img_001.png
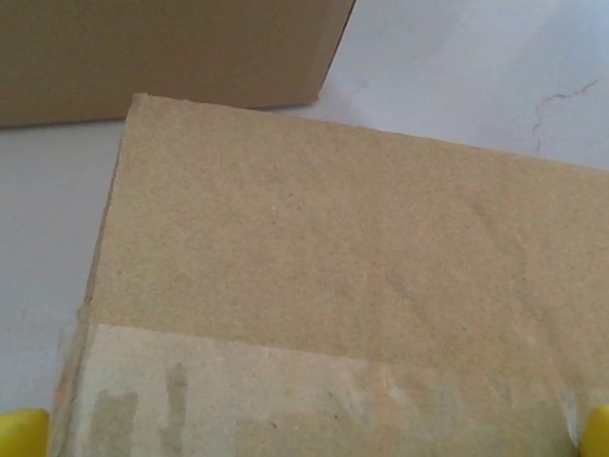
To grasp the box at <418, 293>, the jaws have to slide right.
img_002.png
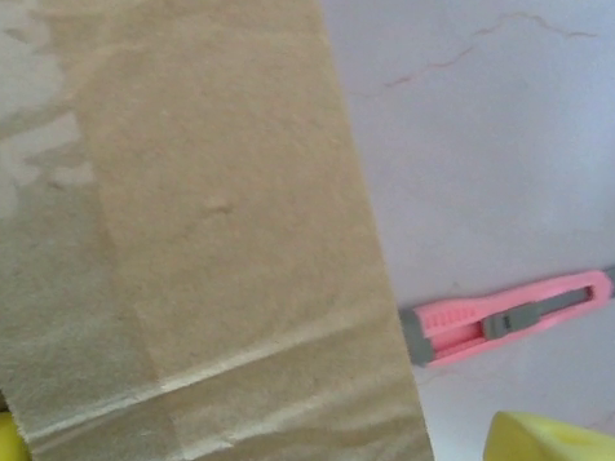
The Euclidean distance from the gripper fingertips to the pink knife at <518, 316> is ten inches.
